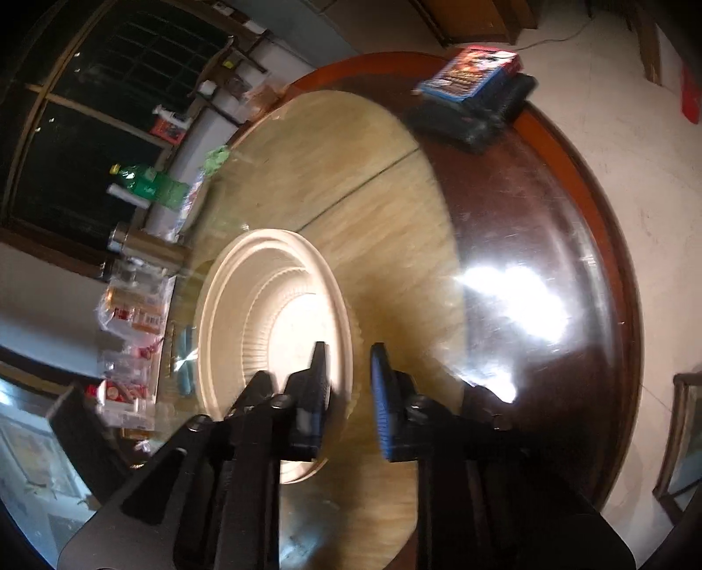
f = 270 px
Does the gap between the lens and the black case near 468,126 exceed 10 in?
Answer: no
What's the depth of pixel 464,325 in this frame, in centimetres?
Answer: Looks like 15.7 cm.
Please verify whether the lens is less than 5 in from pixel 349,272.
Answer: no
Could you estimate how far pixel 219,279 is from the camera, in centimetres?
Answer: Approximately 17.7 cm.
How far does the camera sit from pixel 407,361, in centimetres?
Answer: About 17.4 cm from the camera.
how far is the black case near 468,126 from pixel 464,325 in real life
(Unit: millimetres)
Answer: Just about 152 mm.
